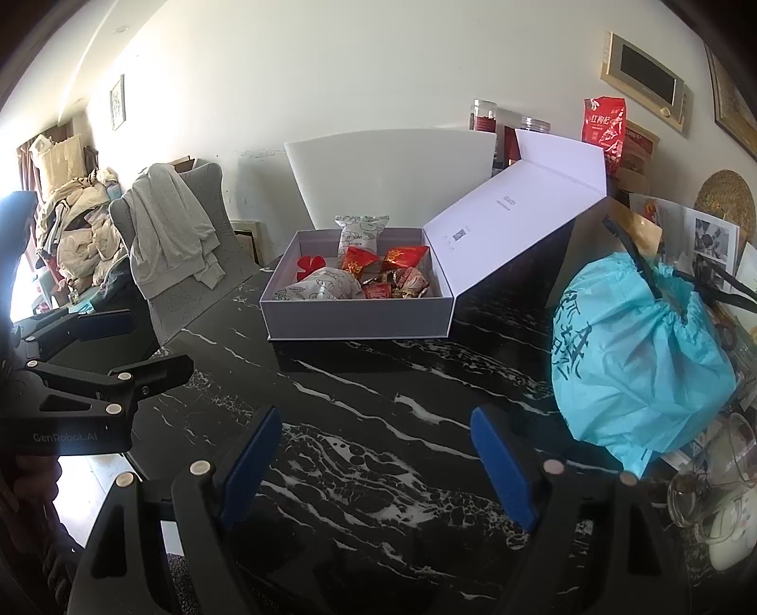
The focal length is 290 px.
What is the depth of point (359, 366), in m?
0.319
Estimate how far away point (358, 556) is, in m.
0.167
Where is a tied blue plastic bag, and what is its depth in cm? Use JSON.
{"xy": [613, 364], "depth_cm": 17.2}
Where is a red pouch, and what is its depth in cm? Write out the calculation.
Position in the image: (398, 257)
Opposite edges: (383, 260), (425, 254)
Size in the image = √((425 - 383)² + (260 - 254)²) = 42 px
Real size ≈ 6.4 cm
Depth = focal length · real size / size in the image = 290 · 6.4 / 42 = 44.2 cm
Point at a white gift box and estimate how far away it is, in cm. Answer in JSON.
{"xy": [556, 180], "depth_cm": 29.6}
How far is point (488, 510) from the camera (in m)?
0.190
